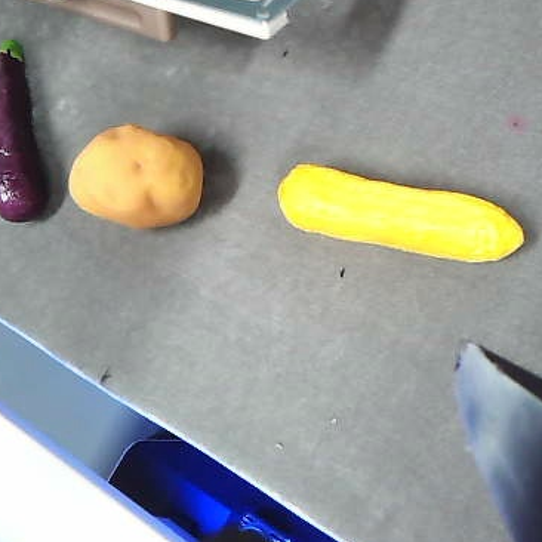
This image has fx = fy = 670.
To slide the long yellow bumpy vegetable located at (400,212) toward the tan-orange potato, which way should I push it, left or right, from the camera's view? left
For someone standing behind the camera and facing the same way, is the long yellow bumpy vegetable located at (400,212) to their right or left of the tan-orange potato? right
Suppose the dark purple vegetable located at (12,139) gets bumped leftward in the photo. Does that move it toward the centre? no
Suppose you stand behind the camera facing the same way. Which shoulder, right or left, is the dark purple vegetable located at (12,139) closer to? left
